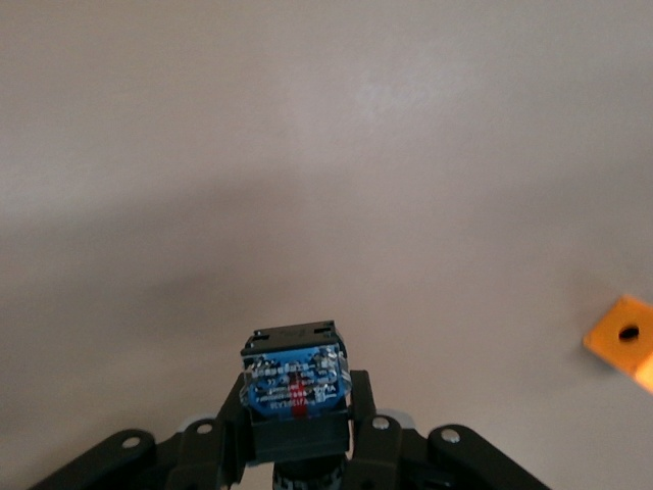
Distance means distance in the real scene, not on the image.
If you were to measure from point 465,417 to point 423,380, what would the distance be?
3.02 inches

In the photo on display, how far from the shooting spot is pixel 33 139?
14.55 inches

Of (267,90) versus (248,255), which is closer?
(267,90)

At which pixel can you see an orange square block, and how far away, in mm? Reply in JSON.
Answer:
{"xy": [622, 339], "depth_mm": 419}

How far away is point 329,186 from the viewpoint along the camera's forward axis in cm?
39.9

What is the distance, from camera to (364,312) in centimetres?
43.5

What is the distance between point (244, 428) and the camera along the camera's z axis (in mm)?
132

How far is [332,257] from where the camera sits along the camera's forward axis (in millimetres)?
418

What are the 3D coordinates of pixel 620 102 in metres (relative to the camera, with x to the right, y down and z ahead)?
(0.295, -0.146, 0.396)

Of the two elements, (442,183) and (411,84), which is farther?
(442,183)

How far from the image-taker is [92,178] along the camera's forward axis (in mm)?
382

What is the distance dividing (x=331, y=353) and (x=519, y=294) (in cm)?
37.5

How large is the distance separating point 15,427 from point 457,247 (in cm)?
53.1

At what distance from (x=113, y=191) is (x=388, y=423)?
37.1 cm

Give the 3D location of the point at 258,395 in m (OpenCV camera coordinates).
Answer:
(-0.024, 0.050, 0.133)

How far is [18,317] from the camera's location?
41.1 centimetres

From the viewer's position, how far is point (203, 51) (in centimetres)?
36.1

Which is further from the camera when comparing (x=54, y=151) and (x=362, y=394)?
(x=54, y=151)
